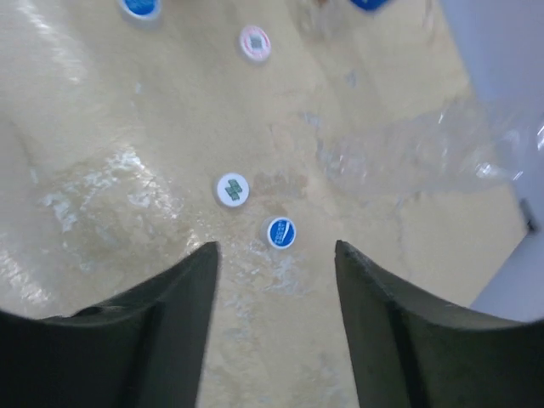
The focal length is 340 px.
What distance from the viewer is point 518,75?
427 mm

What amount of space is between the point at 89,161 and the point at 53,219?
4.9 cm

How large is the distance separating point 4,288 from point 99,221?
2.89 inches

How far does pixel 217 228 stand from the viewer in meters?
0.29

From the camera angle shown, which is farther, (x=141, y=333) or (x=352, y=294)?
(x=352, y=294)

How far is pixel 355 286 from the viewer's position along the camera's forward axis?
11.1 centimetres

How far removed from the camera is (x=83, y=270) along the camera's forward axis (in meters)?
0.25

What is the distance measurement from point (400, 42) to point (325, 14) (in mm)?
107

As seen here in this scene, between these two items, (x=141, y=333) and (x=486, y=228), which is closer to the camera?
(x=141, y=333)

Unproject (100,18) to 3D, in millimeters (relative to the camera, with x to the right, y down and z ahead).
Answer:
(-135, -145, 251)

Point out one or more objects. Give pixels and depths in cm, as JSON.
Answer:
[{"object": "blue cap", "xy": [280, 233], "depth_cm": 30.3}, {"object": "white cap", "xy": [233, 189], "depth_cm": 28.7}]

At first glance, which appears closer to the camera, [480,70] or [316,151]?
[316,151]

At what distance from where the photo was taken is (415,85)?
1.303 ft

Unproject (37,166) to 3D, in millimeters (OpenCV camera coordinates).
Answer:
(-171, -30, 234)

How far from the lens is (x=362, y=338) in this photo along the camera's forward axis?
0.339 ft

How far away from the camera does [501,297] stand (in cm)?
46.7

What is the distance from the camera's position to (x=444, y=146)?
1.004 ft

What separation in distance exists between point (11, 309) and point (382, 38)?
42.5 centimetres
